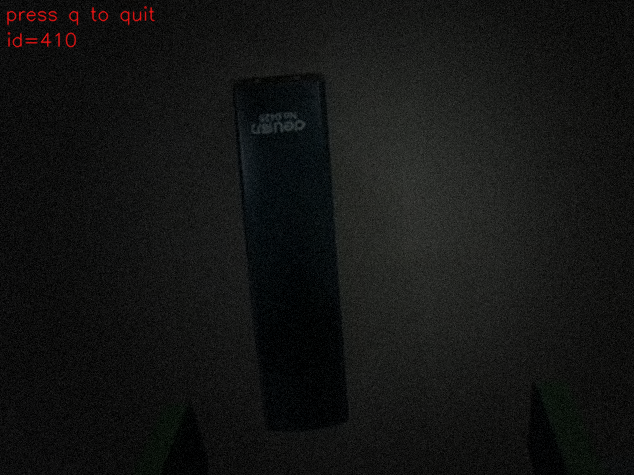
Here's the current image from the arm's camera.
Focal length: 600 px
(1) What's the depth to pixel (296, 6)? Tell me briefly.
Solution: Depth: 20.4 cm.
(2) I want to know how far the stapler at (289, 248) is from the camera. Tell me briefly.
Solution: It's roughly 18.0 cm from the lens.
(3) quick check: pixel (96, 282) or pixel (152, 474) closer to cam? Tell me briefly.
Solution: Pixel (152, 474) is in front.
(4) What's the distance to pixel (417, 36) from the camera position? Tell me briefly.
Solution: The camera is 20.9 cm from pixel (417, 36).
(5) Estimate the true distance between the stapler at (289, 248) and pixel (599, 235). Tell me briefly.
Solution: They're about 13.7 cm apart.
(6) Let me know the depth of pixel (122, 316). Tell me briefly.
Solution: I'd estimate 23.1 cm.
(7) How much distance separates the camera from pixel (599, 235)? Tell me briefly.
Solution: 23.3 cm from the camera.
